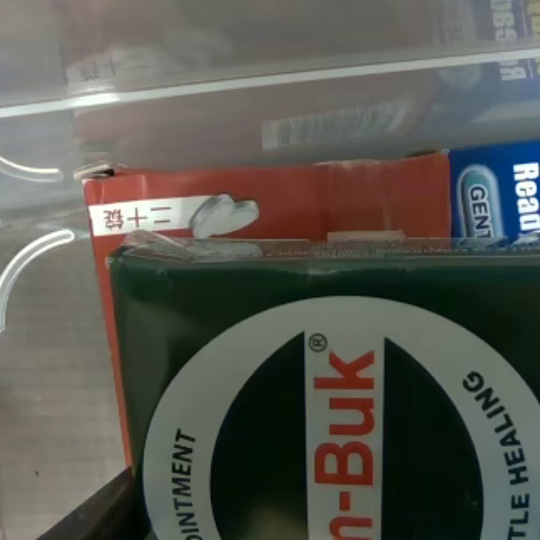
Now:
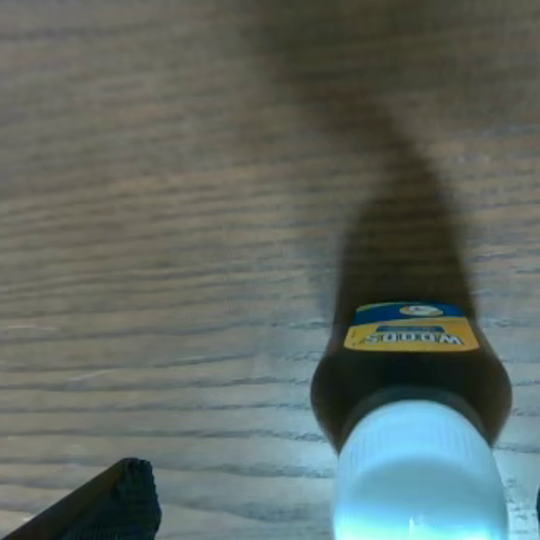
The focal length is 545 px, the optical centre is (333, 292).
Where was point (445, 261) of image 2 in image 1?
out of view
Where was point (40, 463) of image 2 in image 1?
out of view
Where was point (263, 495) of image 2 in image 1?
out of view
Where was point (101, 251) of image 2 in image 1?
out of view
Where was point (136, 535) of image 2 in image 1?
on the gripper
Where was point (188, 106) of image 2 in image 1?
out of view
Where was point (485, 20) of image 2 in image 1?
out of view
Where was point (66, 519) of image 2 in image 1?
on the gripper
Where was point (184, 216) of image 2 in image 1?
out of view
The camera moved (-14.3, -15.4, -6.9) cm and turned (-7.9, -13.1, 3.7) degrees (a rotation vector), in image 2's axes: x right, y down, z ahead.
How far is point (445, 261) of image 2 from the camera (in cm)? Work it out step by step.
Match in image 1: out of view, so can't triangulate
Depth by eye ≈ 19.2 cm
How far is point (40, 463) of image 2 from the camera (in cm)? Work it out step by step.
Match in image 1: out of view, so can't triangulate
Depth by eye ≈ 22.5 cm
